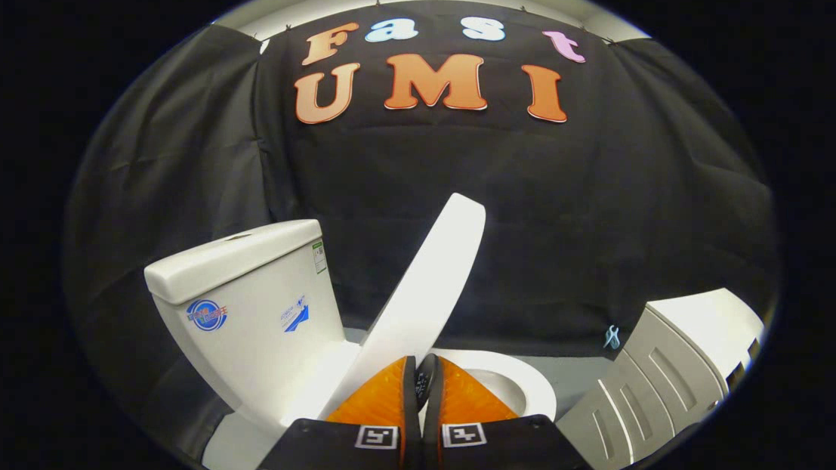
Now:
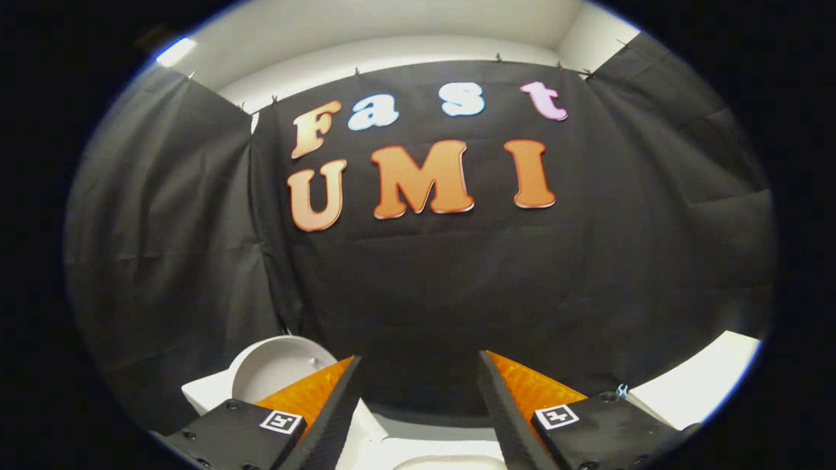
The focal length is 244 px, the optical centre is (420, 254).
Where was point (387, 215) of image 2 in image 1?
[398, 107]
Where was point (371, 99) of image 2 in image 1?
[391, 21]
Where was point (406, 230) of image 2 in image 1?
[416, 121]
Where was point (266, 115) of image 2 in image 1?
[277, 39]
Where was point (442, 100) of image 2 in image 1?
[464, 27]
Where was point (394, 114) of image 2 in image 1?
[413, 32]
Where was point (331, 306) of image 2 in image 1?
[328, 200]
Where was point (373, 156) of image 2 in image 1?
[388, 60]
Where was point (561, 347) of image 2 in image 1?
[557, 261]
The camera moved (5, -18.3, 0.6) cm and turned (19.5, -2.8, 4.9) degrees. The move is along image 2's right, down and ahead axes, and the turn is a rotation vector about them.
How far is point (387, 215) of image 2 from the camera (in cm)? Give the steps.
In image 1: (398, 107)
Lens distortion: too large to triangulate
Estimated depth ≈ 105.9 cm
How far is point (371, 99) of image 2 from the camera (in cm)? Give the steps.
In image 1: (391, 21)
Lens distortion: too large to triangulate
Estimated depth ≈ 106.5 cm
